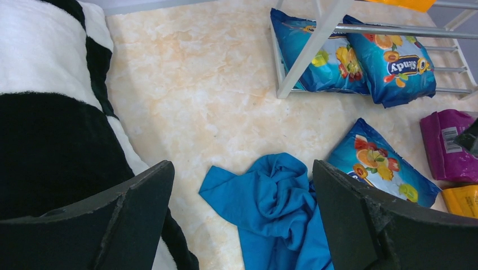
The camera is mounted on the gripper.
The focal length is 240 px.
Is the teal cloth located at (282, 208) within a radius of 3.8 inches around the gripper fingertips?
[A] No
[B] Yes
A

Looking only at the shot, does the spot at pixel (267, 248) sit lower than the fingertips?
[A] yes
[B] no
A

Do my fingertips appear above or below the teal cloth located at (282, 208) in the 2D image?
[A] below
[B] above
B

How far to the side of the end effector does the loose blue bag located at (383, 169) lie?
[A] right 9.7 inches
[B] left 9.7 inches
A

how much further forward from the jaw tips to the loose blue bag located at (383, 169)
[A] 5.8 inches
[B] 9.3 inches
A

